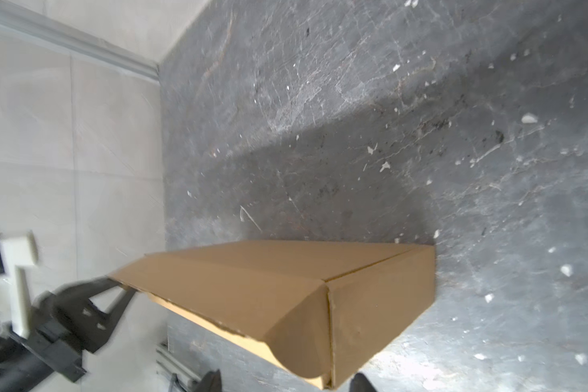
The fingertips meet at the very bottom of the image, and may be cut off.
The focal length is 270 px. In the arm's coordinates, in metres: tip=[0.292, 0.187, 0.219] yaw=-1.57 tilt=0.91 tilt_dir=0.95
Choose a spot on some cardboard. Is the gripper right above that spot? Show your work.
Cardboard: pixel (313, 304)
Spot straight below the gripper: (450, 293)
Offset right in the picture ≈ -0.014 m
Offset up in the picture ≈ 0.018 m, ignoring height (the point only appears below the landing spot because of the viewpoint)
Picture right, in the arm's axes = (cos(yaw), sin(yaw)) = (cos(-1.57), sin(-1.57)) = (0.001, -1.000)
Picture up, in the arm's axes = (-sin(yaw), cos(yaw)) = (1.000, 0.001)
Move = offset right * picture right + offset up * picture up = -0.014 * (0.001, -1.000) + 0.018 * (1.000, 0.001) = (0.018, 0.014) m
New position = tip + move = (0.292, 0.187) + (0.018, 0.014) = (0.310, 0.201) m
Distance to move = sqrt(0.018^2 + 0.014^2) = 0.023 m
Lined up (within 0.02 m)? 0.023 >= 0.02, so no
